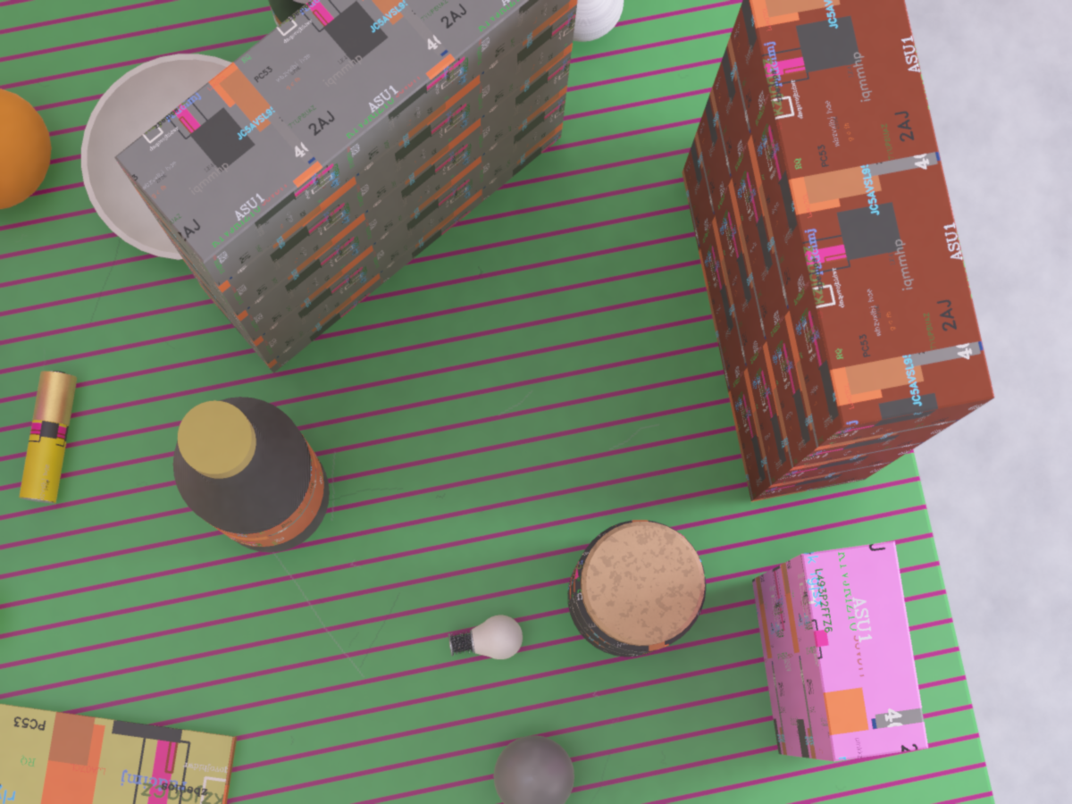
Quick one: the bulb at x=489, y=639 or the bottle at x=250, y=473, which is farther out from the camera? Answer in a sentence.
Answer: In this photo, of the bottle at x=250, y=473 and the bulb at x=489, y=639, the more distant one is the bulb.
Could you estimate how far the battery at x=48, y=437 is from the camera? Answer in a sentence.
Answer: The distance from the camera to the battery at x=48, y=437 is 1112 mm.
How much distance separates the camera from the ball at x=533, y=772? Answer in a sentence.
Answer: From the viewpoint of this photo, the ball at x=533, y=772 is 1073 mm away.
Would you say the surface at x=863, y=643 sits under 2000 mm away from the camera?
Answer: yes
Which one is closer to the lens, the surface at x=531, y=353 or the surface at x=305, y=455, in this image? Answer in a sentence.
Answer: Of the two, the surface at x=531, y=353 and the surface at x=305, y=455, the one nearest the camera is the surface at x=305, y=455.
